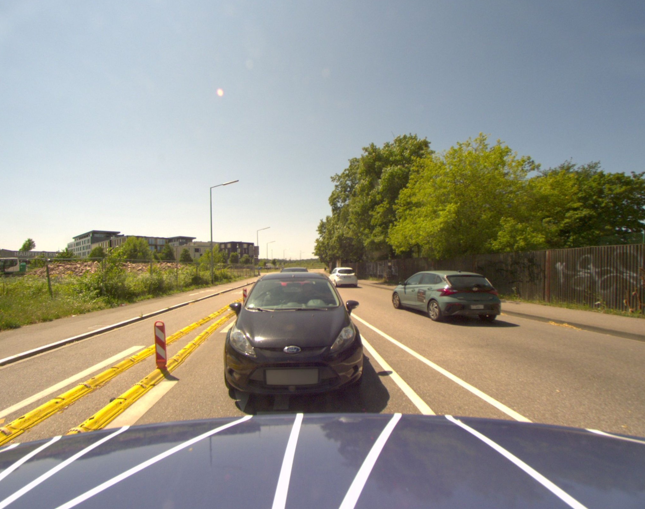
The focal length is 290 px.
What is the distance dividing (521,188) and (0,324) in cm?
1931

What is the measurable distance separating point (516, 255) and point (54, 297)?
20.0m

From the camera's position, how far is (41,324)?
758 cm

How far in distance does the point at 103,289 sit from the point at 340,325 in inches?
467

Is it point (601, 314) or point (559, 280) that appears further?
point (559, 280)

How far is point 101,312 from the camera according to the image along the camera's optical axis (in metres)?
9.91

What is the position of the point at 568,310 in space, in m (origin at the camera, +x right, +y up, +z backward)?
(8.21, -1.90, -10.42)

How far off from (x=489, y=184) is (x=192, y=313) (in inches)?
630

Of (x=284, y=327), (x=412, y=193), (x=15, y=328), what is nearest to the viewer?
(x=284, y=327)

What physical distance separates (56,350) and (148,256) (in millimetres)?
64753

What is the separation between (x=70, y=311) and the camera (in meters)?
8.86

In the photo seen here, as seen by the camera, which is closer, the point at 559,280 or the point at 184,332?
the point at 184,332

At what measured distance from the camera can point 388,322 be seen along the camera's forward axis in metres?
8.75

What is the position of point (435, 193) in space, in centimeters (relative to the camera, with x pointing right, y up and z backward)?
(549, 296, -1502)

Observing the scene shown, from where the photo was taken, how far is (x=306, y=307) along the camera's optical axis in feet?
16.1

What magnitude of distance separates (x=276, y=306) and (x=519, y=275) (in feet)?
38.8

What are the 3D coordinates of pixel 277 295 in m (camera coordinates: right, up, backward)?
(-0.82, -0.73, -5.02)

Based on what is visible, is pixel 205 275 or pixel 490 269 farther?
pixel 205 275

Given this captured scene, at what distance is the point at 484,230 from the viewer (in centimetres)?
1462

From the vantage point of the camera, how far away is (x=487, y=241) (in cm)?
1602

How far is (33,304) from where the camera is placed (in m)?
10.5

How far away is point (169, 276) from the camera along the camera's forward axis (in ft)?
58.8

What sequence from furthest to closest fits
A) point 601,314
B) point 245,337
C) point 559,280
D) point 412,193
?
point 412,193 → point 559,280 → point 601,314 → point 245,337
